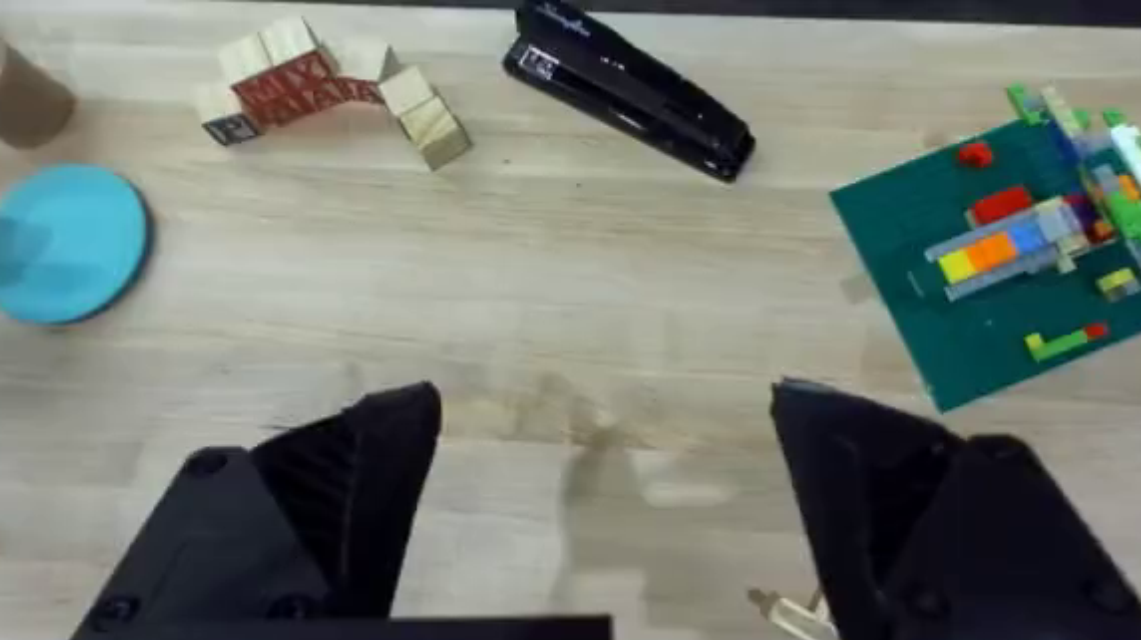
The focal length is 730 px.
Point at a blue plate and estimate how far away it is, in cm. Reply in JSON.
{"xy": [66, 228], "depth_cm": 50.2}
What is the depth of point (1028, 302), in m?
0.461
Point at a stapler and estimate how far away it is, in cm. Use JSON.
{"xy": [573, 58], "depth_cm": 46.9}
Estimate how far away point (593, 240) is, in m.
0.489
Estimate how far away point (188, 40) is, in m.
0.539
